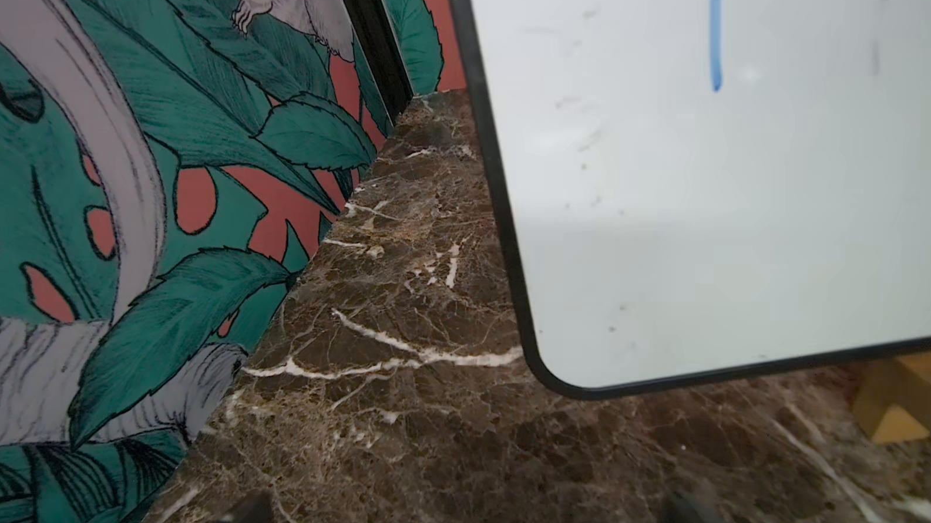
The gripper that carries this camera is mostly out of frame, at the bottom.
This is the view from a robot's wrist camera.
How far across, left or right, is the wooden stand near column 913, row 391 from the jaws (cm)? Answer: Around 14.4 cm to the right.
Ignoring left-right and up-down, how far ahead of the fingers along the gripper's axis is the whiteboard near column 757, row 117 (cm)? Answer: 4.8 cm or so.
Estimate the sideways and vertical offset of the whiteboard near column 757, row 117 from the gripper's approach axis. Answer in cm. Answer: Go 7.7 cm to the right and 7.9 cm up.
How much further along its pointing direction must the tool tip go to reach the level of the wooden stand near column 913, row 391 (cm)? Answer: It's 3.5 cm.
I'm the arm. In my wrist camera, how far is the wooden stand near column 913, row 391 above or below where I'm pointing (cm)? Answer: 0.4 cm up relative to the gripper axis.
